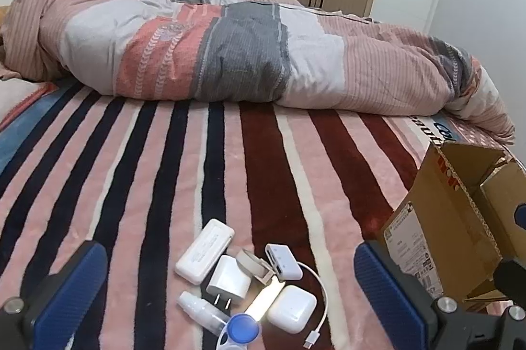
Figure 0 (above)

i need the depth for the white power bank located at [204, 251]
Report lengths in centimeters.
32.7 cm
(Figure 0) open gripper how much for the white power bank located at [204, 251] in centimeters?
3.6 cm
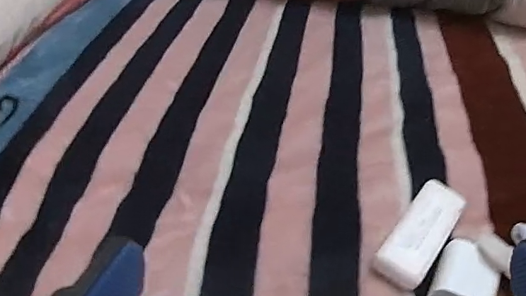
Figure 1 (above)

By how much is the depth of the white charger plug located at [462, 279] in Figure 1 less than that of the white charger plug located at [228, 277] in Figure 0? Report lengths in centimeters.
4.6 cm
